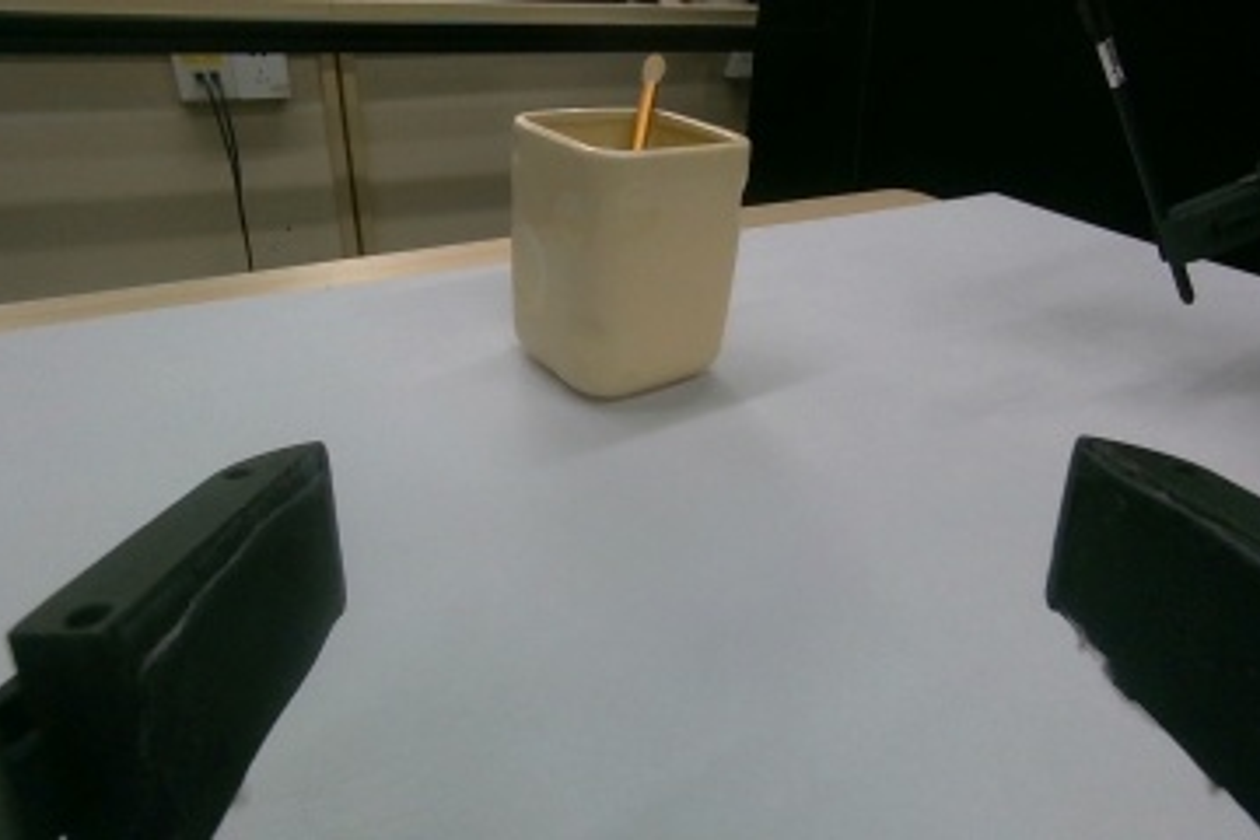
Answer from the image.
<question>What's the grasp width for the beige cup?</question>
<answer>about 9.7 cm</answer>
